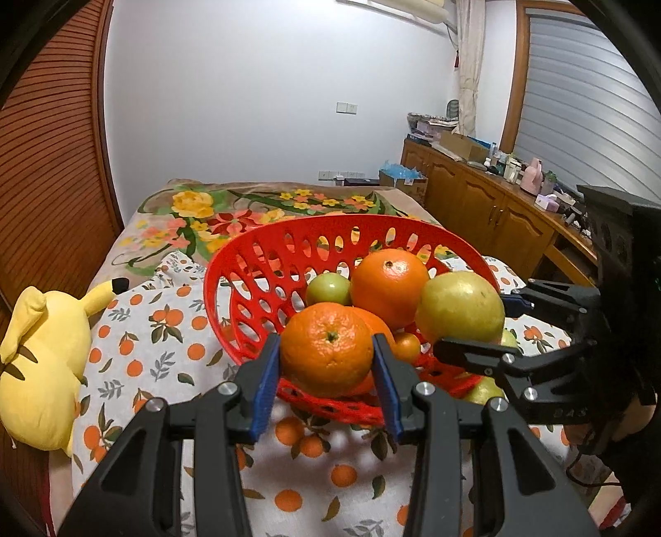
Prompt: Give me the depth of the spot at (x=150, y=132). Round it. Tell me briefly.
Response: 137cm, roughly.

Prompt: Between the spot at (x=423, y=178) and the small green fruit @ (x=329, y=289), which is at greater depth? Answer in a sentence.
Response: It's the spot at (x=423, y=178).

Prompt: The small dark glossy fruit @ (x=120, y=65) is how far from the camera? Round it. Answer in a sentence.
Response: I can't spot any small dark glossy fruit.

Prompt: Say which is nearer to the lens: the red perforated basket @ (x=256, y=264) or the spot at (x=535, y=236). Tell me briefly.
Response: Going with the red perforated basket @ (x=256, y=264).

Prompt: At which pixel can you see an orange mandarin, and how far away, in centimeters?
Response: (x=326, y=349), 10cm

